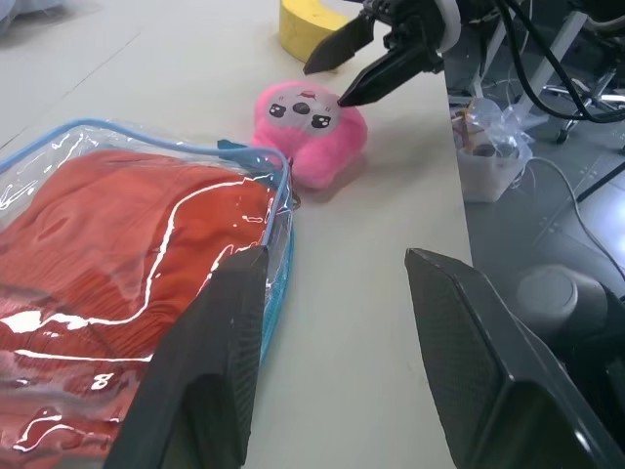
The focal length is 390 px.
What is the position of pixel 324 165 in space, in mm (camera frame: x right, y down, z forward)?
(9, -51, 281)

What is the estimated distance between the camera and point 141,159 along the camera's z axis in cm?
25.6

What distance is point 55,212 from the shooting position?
211 millimetres

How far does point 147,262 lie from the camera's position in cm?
19.5

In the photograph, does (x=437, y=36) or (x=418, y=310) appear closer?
(x=418, y=310)

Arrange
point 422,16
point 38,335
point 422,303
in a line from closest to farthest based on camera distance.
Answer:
point 422,303, point 38,335, point 422,16

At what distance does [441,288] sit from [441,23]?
25.2 centimetres

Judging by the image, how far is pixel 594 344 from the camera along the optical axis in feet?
1.197

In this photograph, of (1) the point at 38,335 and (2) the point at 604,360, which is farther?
(2) the point at 604,360

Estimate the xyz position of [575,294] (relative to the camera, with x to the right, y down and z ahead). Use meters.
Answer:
(0.266, 0.060, 0.385)

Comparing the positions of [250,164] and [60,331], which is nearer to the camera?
[60,331]

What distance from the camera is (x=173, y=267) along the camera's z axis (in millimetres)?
198

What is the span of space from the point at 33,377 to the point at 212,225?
107 millimetres

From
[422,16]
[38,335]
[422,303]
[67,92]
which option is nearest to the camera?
[422,303]

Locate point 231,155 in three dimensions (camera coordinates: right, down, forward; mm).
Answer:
(-60, -59, 287)

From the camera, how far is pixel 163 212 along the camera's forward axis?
214 millimetres

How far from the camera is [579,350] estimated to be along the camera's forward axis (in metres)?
0.378

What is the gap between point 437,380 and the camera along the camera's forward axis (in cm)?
8.2

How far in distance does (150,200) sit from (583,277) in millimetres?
415

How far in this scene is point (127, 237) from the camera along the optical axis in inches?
7.91

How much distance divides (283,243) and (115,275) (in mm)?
99

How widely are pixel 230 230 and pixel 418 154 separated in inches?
8.69

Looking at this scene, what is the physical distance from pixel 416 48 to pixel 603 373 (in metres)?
0.325
